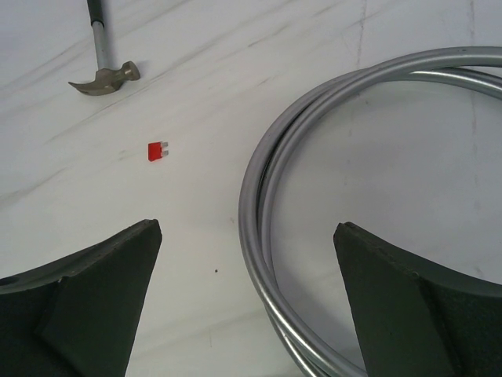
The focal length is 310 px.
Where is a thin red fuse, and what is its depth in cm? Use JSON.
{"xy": [158, 149], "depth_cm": 30.6}
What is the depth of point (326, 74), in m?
0.285
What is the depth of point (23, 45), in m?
0.425
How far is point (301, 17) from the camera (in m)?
0.315
